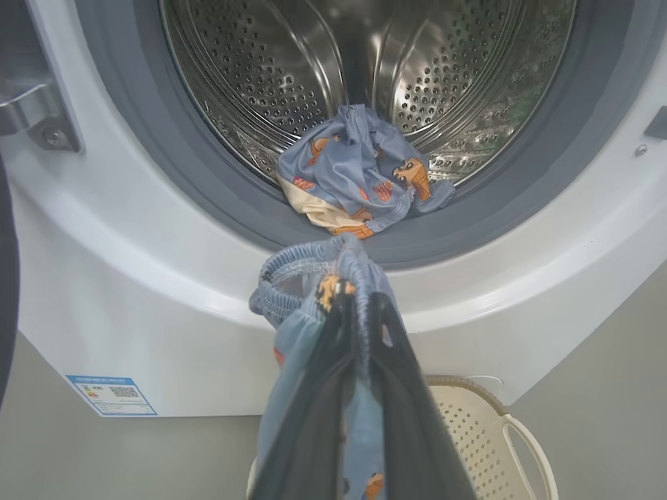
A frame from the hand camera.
how far away is the metal hinge located at <32, 118> from the surface at <140, 265>
Report lengths in meters. Tell me briefly.
Answer:
Looks like 0.117 metres.
how far away is the surface at <604, 423> from the surface at <295, 226>
Report lengths in meters. Tell me briefly.
Answer:
Looks like 0.579 metres.
how far away is the surface at <105, 386> from the surface at <388, 257>
Report lengths in meters. Tell me briefly.
Answer:
Looks like 0.340 metres.
how far away is the surface at <174, 481> from the surface at <201, 299>
Report lengths in meters. Tell me briefly.
Answer:
Looks like 0.277 metres.
How much distance separates the camera from the surface at <295, 226>? Report lengths in meters. Tell me briefly.
Answer:
The surface at <295, 226> sits about 0.277 metres away.
